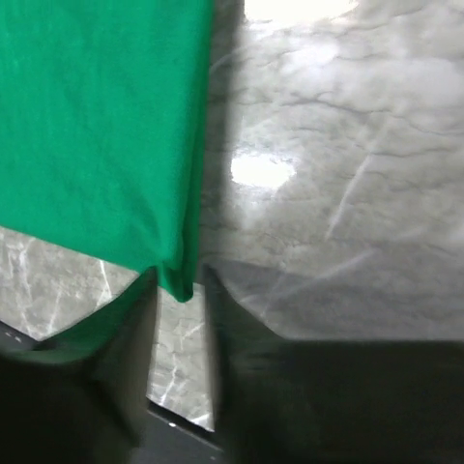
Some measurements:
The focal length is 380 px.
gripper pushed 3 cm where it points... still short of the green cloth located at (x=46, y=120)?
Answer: Yes.
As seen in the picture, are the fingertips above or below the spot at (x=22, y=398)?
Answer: Above.
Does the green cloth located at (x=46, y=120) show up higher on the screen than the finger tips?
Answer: Yes.
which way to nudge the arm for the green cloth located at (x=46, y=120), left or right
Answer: Left.
